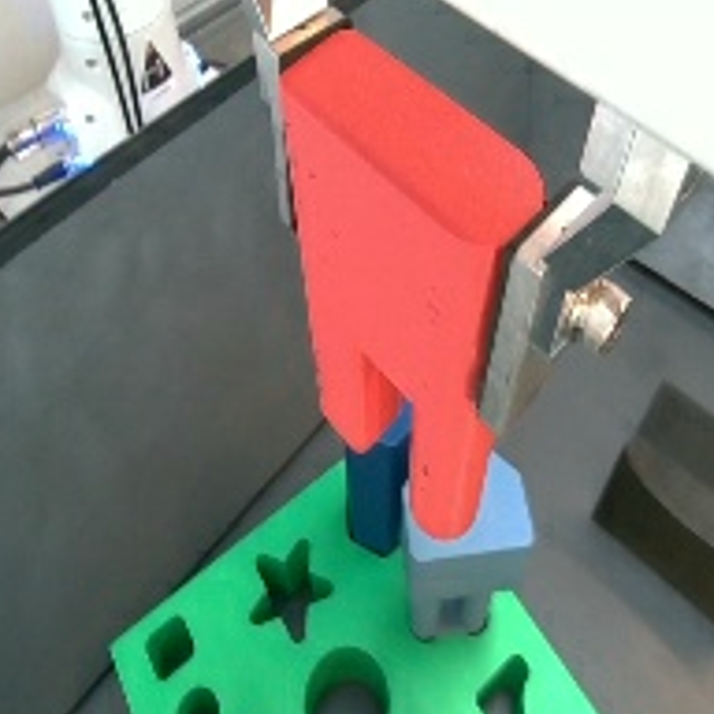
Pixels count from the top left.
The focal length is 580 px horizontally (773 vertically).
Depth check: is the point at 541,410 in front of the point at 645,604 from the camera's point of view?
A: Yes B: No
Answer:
B: No
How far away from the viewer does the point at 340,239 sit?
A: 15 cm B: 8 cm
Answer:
A: 15 cm
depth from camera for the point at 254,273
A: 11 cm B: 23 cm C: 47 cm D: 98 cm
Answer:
C: 47 cm
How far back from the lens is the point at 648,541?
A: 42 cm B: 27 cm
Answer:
A: 42 cm
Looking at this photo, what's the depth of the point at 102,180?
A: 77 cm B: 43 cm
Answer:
B: 43 cm
